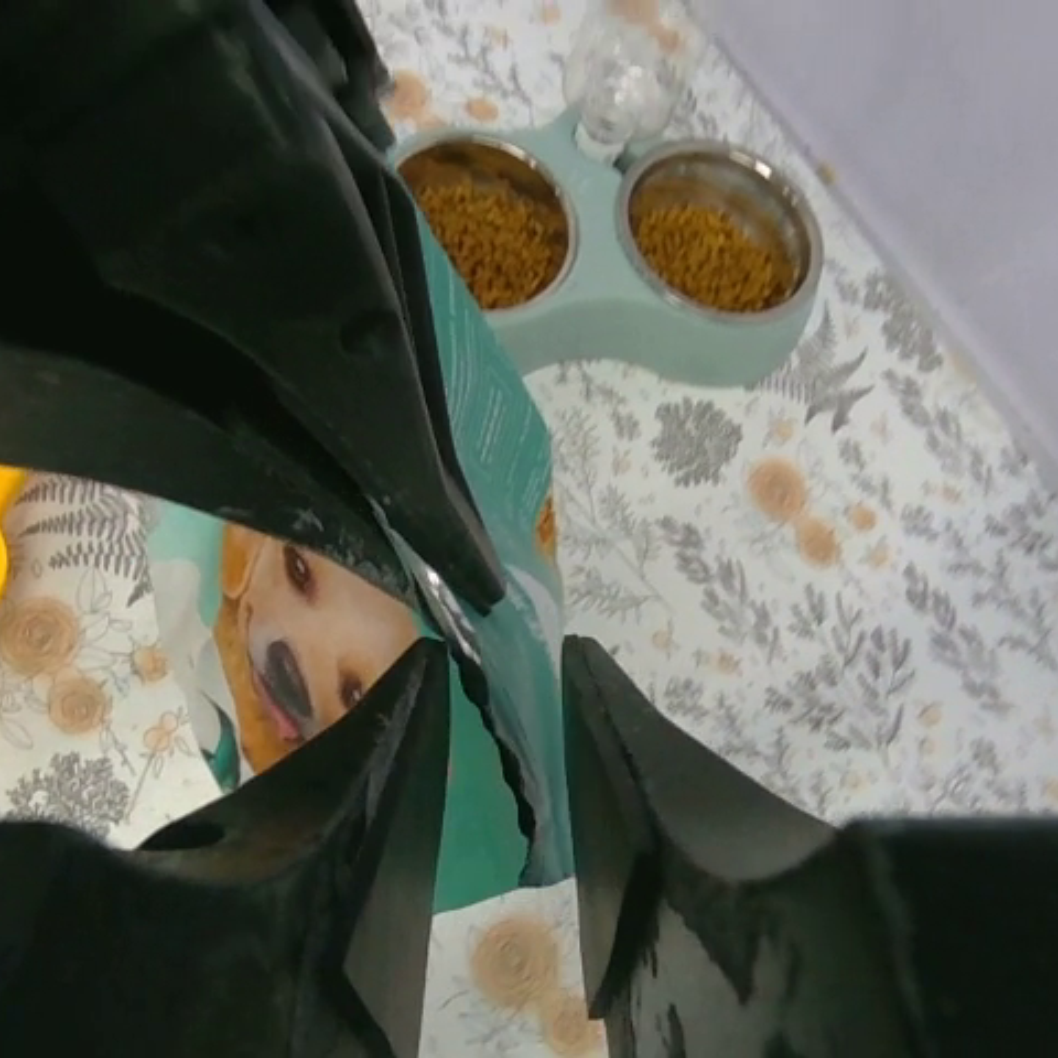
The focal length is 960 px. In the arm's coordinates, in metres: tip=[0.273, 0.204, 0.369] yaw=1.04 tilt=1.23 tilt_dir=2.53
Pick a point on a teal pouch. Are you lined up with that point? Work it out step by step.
Teal pouch: pixel (283, 633)
Where the gripper would land, going straight down: (475, 690)
Gap right in the picture ≈ -0.039 m
Gap up in the picture ≈ 0.031 m
Picture right, in the arm's axes = (cos(yaw), sin(yaw)) = (cos(1.04), sin(1.04)) = (0.506, 0.862)
Picture up, in the arm's axes = (-sin(yaw), cos(yaw)) = (-0.862, 0.506)
Move = gap right * picture right + gap up * picture up = -0.039 * (0.506, 0.862) + 0.031 * (-0.862, 0.506) = (-0.046, -0.018) m
Target = tip + move = (0.273, 0.204) + (-0.046, -0.018) = (0.227, 0.186) m
Length of the move = sqrt((-0.046)^2 + (-0.018)^2) = 0.049 m
Lined up (within 0.02 m)? 0.049 >= 0.02, so no
